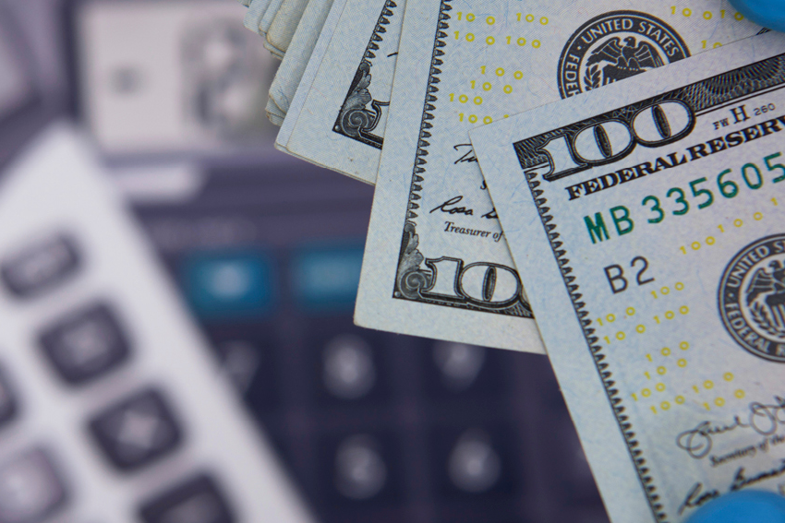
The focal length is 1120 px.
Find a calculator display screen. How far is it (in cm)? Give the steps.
Position in the image: (169, 71)
Opposite edges: (71, 37), (266, 103)
Size in the image = sqrt((266 - 71)**2 + (103 - 37)**2) = 206 px
Real size ~ 3.3 cm
Distance from the camera = focal length * real size / size in the image = 1120 * 3.3 / 206 = 17.9 cm
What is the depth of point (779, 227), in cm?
13.1
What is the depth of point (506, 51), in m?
0.13
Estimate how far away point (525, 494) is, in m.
0.17
